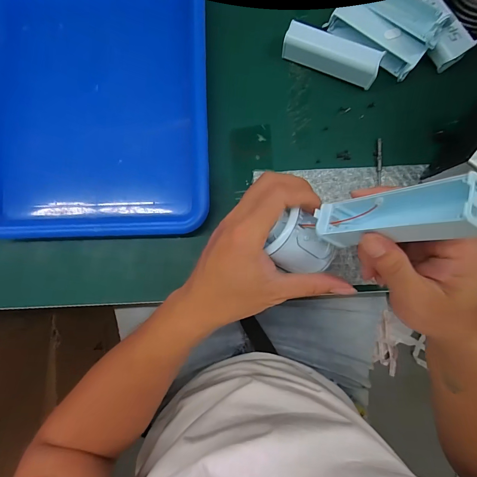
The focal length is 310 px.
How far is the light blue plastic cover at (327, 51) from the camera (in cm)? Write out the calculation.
Endpoints: (284, 36), (377, 71)
True span: about 10.4 cm
Span in pixels = sqrt((377 - 284)^2 + (71 - 36)^2) = 99 px
Depth = focal length * true span / span in pixels = 310 * 10.4 / 99 = 32.6 cm
